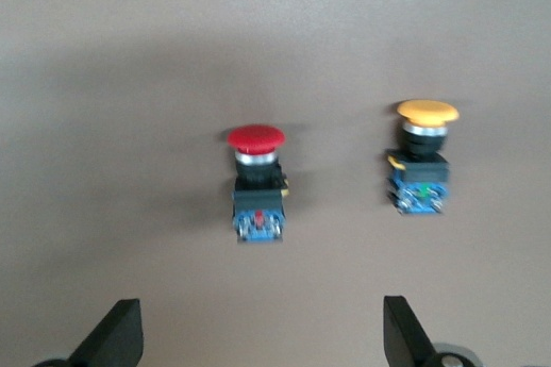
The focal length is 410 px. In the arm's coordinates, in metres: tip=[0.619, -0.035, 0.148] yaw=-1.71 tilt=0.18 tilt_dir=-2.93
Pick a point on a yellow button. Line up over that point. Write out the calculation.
Yellow button: at (422, 113)
Where the gripper would land: (260, 194)
Offset right in the picture: about 0.109 m
Offset up in the picture: about 0.053 m
Picture right, in the arm's axes = (cos(yaw), sin(yaw)) = (cos(-1.71), sin(-1.71)) = (-0.139, -0.990)
Picture up, in the arm's axes = (-sin(yaw), cos(yaw)) = (0.990, -0.139)
Move = offset right * picture right + offset up * picture up = 0.109 * (-0.139, -0.990) + 0.053 * (0.990, -0.139) = (0.037, -0.115) m
Target = tip + move = (0.619, -0.035) + (0.037, -0.115) = (0.656, -0.150) m
Length of the move = sqrt(0.037^2 + (-0.115)^2) = 0.121 m
Lined up before the move (within 0.02 m)? 0.121 >= 0.02, so no
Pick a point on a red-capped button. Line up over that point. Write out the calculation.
Red-capped button: at (252, 139)
Where the gripper would land: (260, 194)
Offset right in the picture: about -0.003 m
Offset up in the picture: about 0.037 m
Picture right, in the arm's axes = (cos(yaw), sin(yaw)) = (cos(-1.71), sin(-1.71)) = (-0.139, -0.990)
Picture up, in the arm's axes = (-sin(yaw), cos(yaw)) = (0.990, -0.139)
Move = offset right * picture right + offset up * picture up = -0.003 * (-0.139, -0.990) + 0.037 * (0.990, -0.139) = (0.037, -0.002) m
Target = tip + move = (0.619, -0.035) + (0.037, -0.002) = (0.656, -0.037) m
Length of the move = sqrt(0.037^2 + (-0.002)^2) = 0.037 m
Lined up before the move (within 0.02 m)? 0.037 >= 0.02, so no
